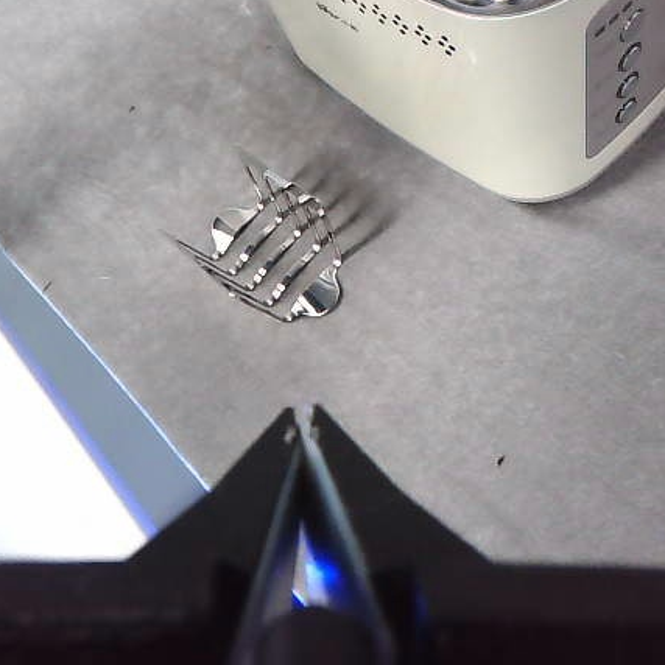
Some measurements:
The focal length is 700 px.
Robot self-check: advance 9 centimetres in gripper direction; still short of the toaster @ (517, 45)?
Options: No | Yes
Yes
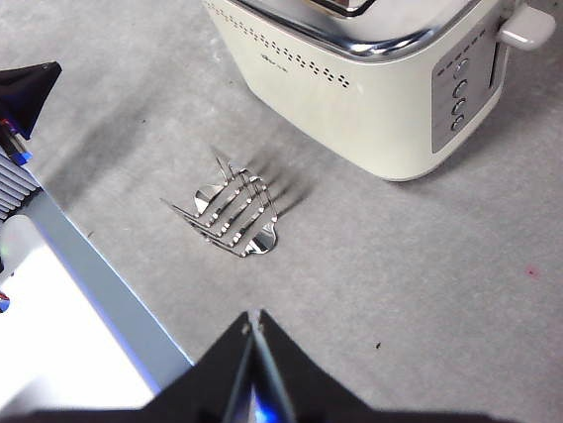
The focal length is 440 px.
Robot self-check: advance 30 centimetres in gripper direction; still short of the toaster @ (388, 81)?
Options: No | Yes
No
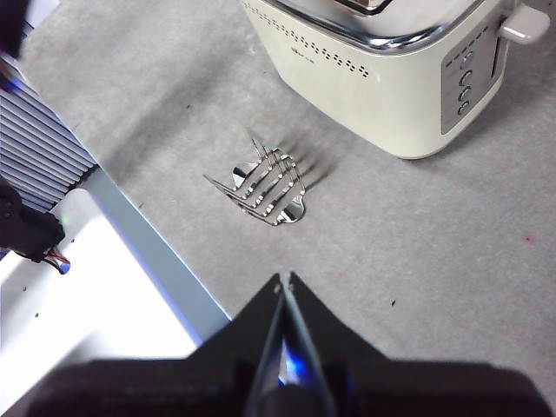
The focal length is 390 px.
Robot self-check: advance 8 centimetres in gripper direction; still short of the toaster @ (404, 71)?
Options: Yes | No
Yes
